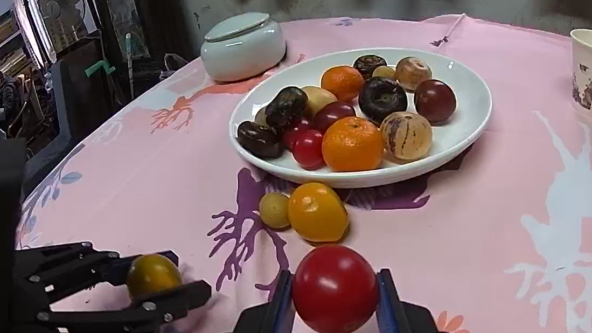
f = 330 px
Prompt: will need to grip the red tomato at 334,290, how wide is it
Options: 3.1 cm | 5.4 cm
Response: 3.1 cm

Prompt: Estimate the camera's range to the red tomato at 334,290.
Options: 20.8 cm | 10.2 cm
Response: 10.2 cm

